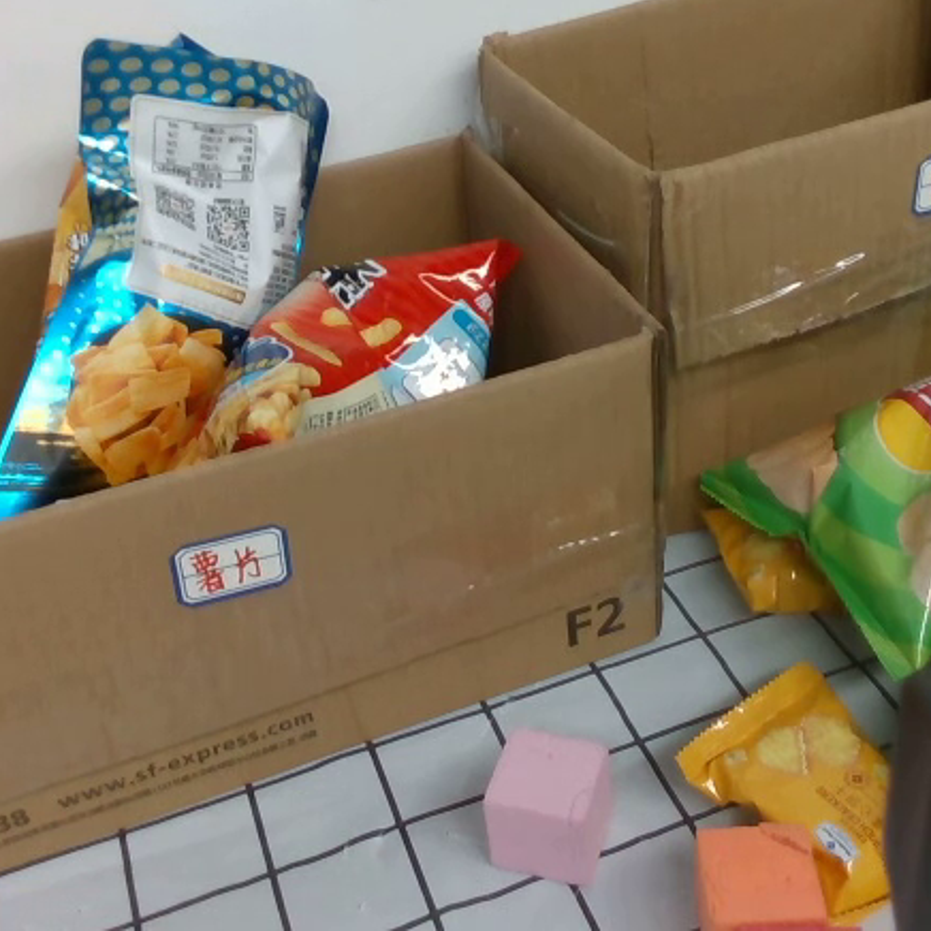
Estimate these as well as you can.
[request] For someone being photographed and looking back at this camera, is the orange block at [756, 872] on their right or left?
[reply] left
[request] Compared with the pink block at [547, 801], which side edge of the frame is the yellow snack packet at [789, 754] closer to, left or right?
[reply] right
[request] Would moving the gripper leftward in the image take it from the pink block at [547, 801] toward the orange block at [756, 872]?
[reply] no
